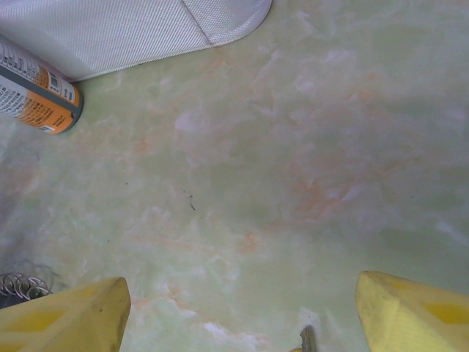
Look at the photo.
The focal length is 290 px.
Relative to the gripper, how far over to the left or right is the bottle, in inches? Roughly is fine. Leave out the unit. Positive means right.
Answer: -7
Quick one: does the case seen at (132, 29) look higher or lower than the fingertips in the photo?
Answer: higher
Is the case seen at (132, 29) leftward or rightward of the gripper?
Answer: left
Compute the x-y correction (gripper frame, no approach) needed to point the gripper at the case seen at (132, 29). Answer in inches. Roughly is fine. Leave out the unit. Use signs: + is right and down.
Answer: (-3, -3)
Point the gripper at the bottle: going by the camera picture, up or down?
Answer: up
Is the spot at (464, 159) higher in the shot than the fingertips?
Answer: yes
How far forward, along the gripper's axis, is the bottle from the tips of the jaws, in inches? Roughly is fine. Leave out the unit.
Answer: 7
